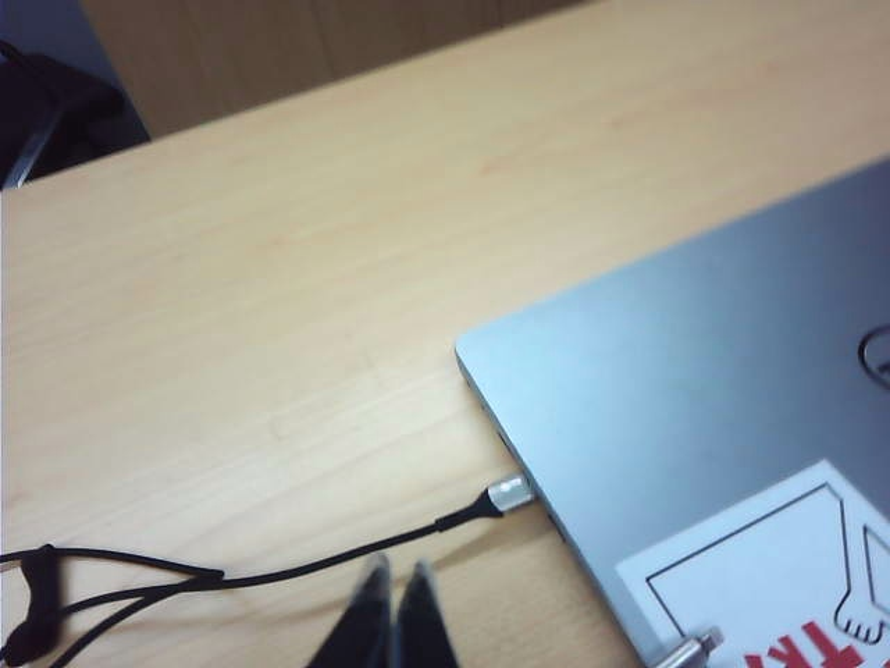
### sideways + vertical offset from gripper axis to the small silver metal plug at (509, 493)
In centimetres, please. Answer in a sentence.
You'd move 2.9 cm right and 9.9 cm down.

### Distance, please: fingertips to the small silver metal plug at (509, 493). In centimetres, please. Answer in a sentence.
Distance is 16.4 cm.

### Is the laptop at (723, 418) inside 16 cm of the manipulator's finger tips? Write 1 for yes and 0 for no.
0

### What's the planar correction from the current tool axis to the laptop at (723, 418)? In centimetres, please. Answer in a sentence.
The gripper should go 11.5 cm right and 7.3 cm down.

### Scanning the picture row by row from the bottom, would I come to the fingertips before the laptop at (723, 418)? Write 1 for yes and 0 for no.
1.

